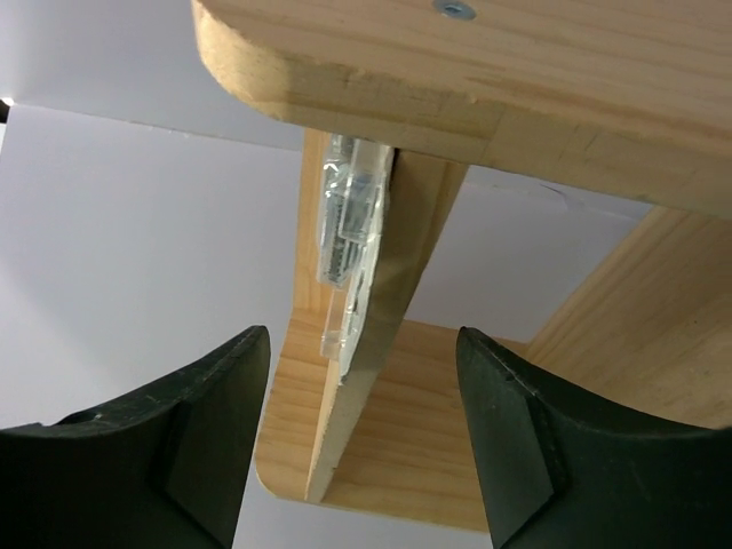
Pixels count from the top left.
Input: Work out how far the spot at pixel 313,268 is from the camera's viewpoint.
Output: Somewhere near 43.5 centimeters.
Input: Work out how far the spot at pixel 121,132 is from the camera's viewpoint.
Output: Somewhere near 62.5 centimeters.
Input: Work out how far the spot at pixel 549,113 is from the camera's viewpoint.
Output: Somewhere near 8.1 centimeters.
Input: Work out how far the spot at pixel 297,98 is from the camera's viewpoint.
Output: Somewhere near 8.5 centimeters.
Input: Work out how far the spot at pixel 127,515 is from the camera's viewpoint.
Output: Somewhere near 6.5 centimeters.
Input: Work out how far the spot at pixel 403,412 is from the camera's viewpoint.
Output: Somewhere near 44.0 centimeters.
